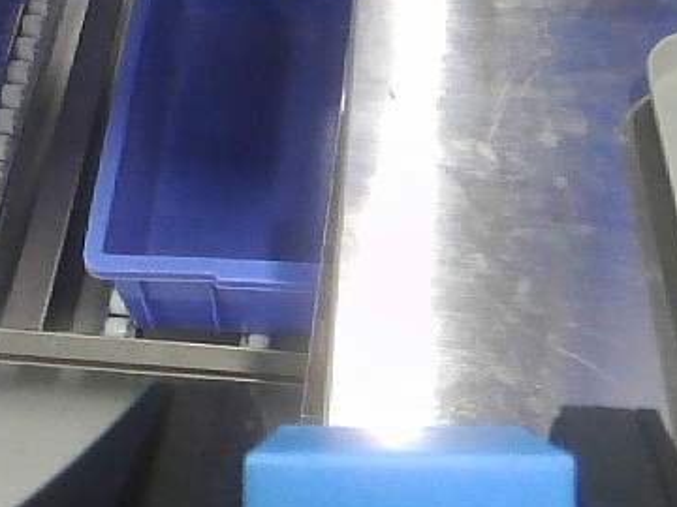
1. camera to the steel bench at (497, 136) distance pls
Measure in inches.
15.0
2. I want to know how far the spot at (668, 192) is from the camera. Measure in inches.
14.7
3. how far is the spot at (252, 138) from the steel bench at (497, 136) in real life
Measure in inches.
30.0
